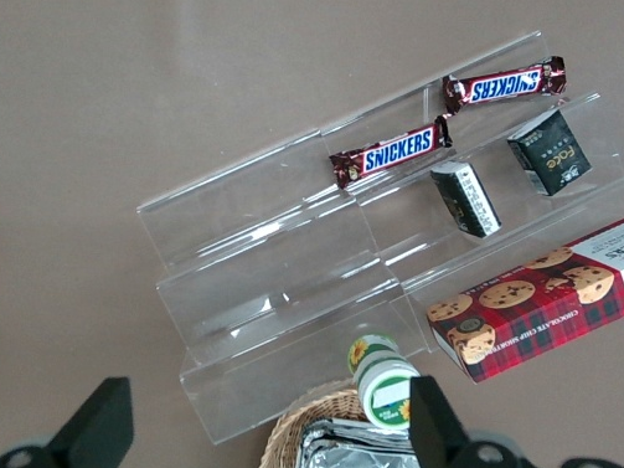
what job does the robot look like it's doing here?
It looks like it's sorting or stocking snacks and small packaged items on a clear plastic tiered rack.
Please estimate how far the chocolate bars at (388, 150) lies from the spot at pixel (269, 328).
23.6 centimetres.
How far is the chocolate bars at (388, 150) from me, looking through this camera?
51.2 centimetres.
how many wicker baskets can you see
Just one
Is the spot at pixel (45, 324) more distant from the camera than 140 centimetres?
No.
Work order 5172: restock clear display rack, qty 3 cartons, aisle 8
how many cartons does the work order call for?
The work order calls for 3 cartons.
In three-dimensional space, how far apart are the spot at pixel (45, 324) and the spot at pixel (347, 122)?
42.5 centimetres.
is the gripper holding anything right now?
No, the black jaws are open and nothing is gripped between them.
